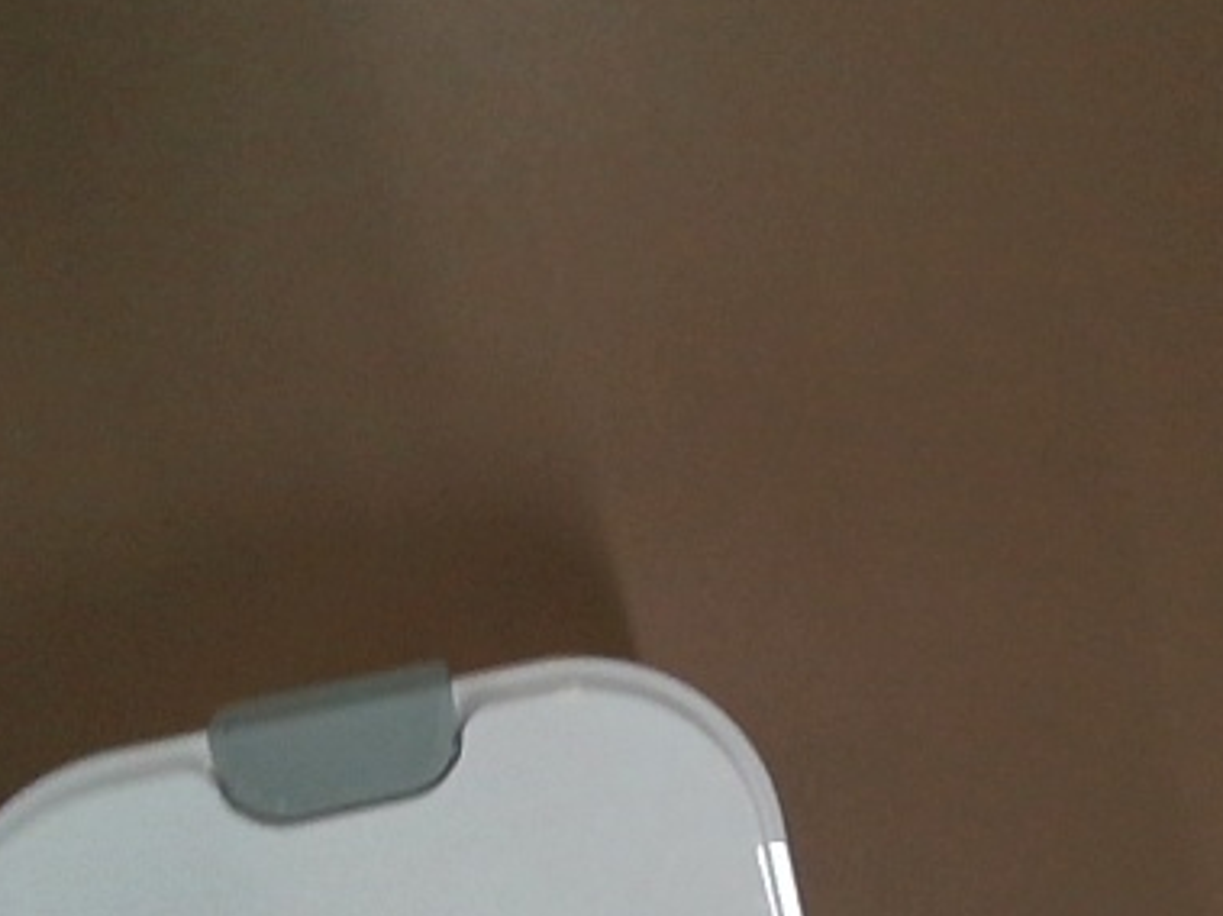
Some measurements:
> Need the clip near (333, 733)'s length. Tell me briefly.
Maybe 6.6 cm.
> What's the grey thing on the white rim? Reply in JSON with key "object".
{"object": "tab or clip-like latch"}
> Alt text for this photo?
A white, rounded-corner object with a grey tab on its edge sits against a plain brown surface.
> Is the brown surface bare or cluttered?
The part of the brown surface in view is bare apart from the one pale object and some shadow.
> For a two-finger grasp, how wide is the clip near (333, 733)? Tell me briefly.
Close to 3.5 cm.
